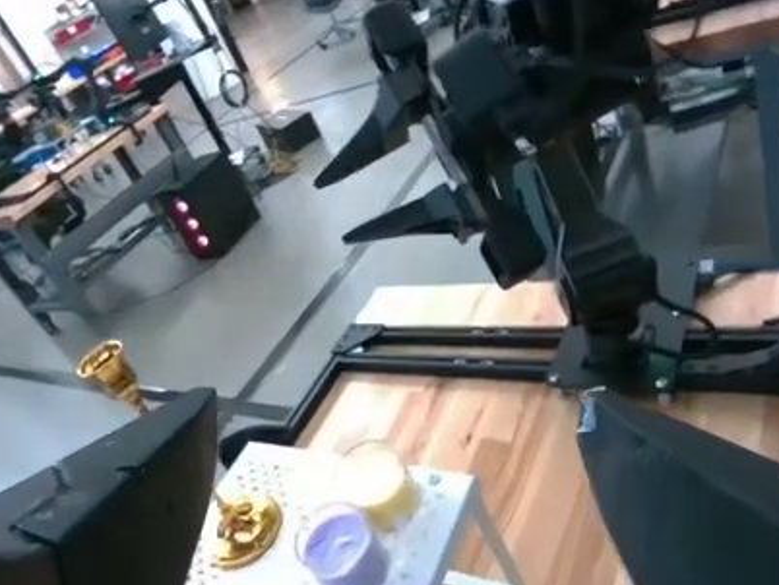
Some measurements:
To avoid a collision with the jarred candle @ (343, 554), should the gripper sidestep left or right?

Right

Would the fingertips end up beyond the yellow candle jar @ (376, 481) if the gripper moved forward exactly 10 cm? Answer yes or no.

No

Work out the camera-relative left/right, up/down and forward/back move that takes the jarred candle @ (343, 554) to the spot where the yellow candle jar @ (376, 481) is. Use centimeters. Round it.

2 cm right, 4 cm up and 5 cm forward

